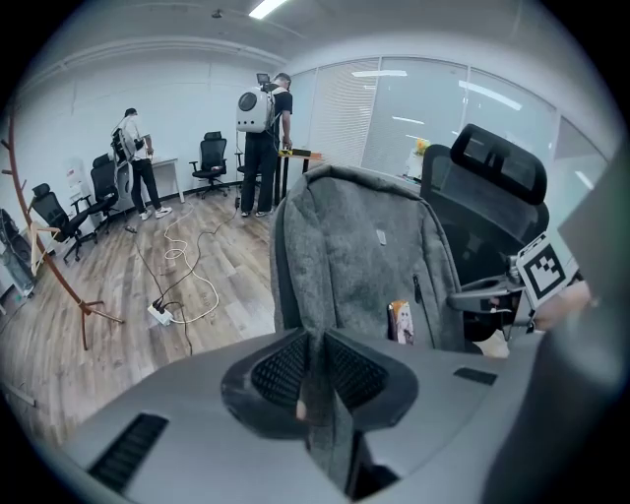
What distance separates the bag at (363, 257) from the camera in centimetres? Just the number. 15.6
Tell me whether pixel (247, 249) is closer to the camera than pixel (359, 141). Yes
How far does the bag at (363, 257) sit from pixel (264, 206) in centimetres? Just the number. 178.2
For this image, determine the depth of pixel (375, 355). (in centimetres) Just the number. 6.5
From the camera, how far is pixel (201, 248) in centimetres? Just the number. 111.9
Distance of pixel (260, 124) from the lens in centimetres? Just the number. 107.4
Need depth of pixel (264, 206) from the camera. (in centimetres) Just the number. 170.6
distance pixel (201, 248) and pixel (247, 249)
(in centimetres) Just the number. 42.8
